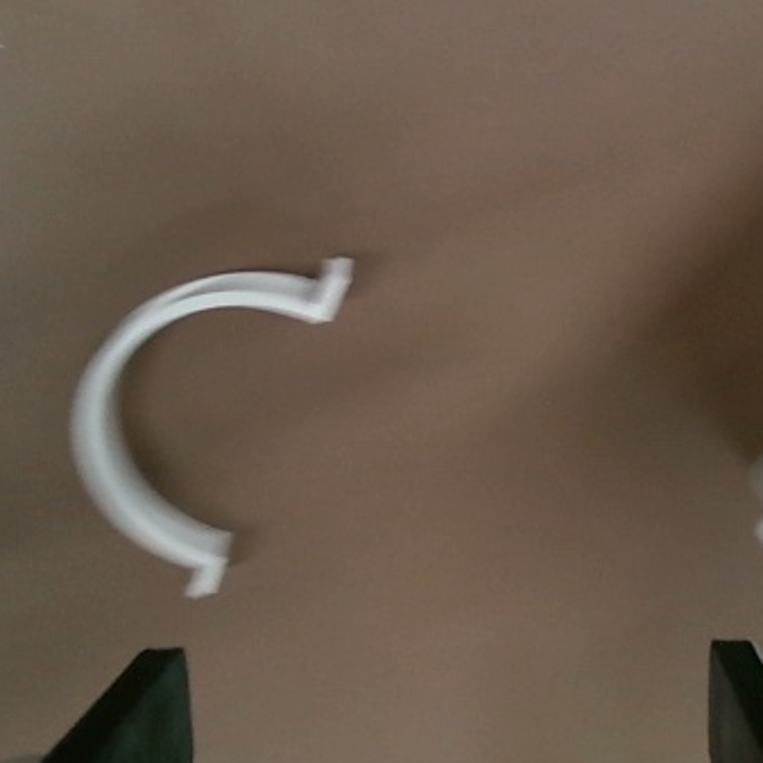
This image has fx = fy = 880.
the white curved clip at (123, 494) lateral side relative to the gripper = Left.
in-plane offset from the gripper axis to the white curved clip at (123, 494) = 0.19 m to the left, 0.05 m down.
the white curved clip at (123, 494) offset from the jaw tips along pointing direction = 0.27 m.
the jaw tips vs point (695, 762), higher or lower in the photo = Higher.
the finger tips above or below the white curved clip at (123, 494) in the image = Below.
